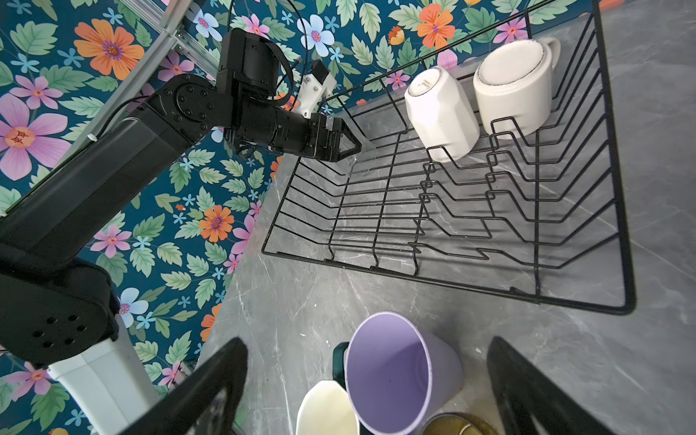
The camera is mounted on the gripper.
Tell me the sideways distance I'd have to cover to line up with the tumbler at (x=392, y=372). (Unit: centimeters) right: 3.6 cm
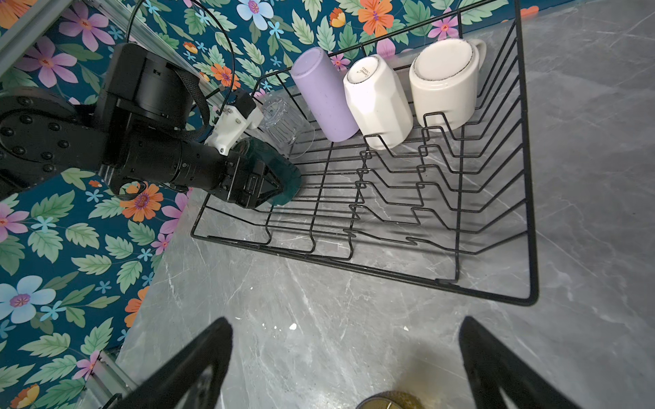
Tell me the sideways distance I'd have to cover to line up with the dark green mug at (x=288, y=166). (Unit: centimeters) left: 9.1 cm
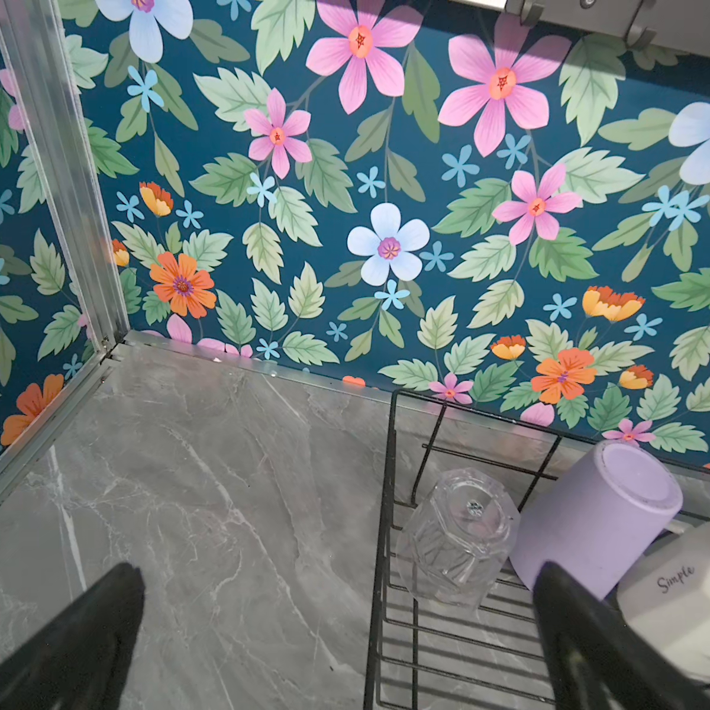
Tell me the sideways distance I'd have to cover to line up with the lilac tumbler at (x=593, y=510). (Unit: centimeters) right: 18.5 cm
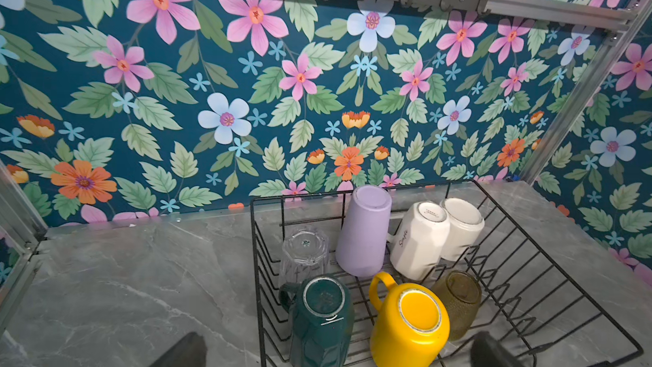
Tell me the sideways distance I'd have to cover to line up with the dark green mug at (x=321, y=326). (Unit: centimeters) left: 2.1 cm
